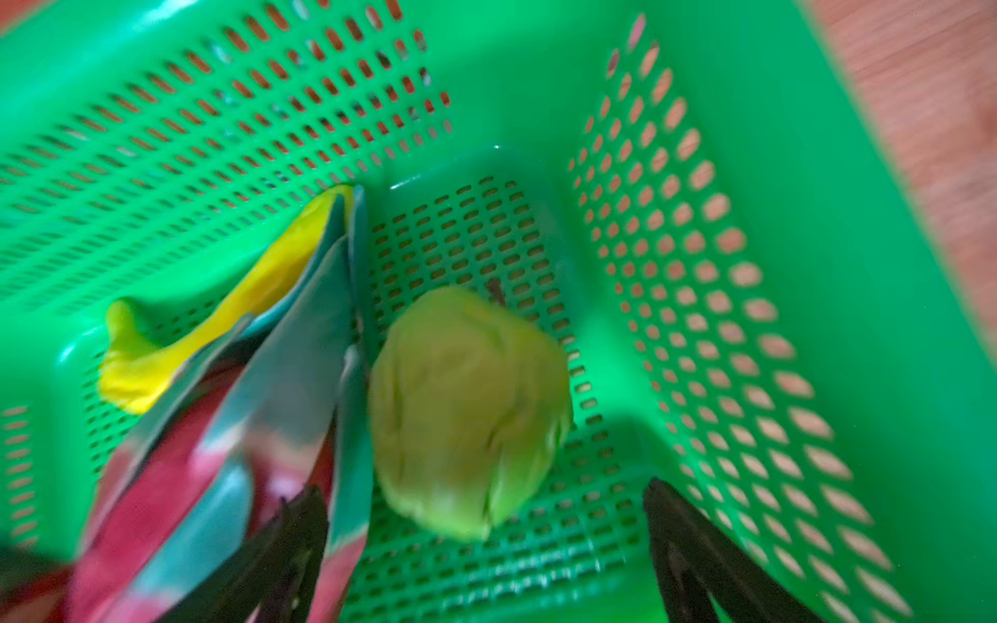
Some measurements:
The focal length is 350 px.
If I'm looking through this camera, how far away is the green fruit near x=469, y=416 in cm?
10.4 centimeters
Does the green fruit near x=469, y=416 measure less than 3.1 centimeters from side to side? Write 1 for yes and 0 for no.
0
